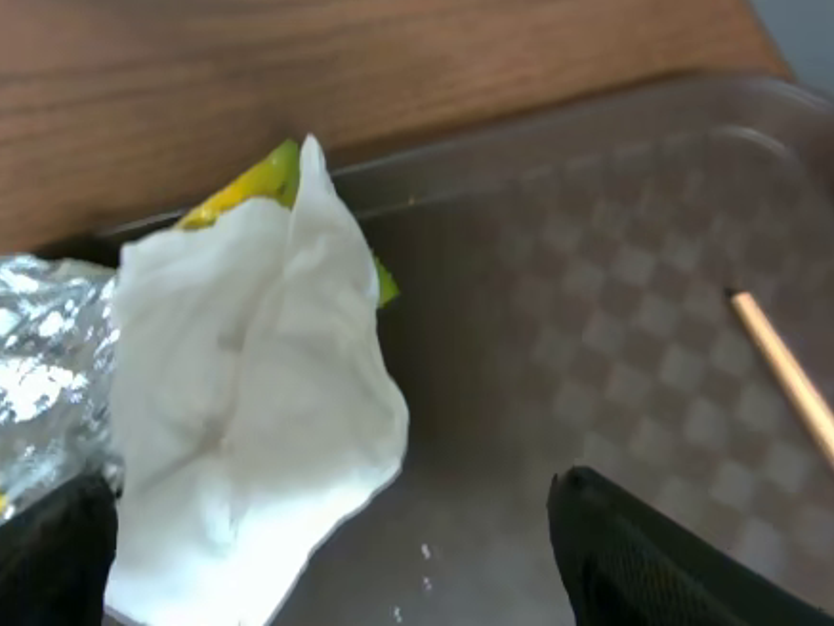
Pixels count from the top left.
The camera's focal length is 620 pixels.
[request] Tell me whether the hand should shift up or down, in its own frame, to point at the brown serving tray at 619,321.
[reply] down
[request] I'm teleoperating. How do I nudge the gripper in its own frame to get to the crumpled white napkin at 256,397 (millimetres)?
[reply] left by 19, down by 21, forward by 55
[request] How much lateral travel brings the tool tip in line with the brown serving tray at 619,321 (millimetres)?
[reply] right by 89
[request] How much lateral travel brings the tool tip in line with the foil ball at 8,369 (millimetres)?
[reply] left by 67
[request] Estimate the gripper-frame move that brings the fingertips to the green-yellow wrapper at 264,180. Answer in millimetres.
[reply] left by 19, up by 22, forward by 98
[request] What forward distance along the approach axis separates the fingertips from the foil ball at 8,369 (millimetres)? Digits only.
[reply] 36
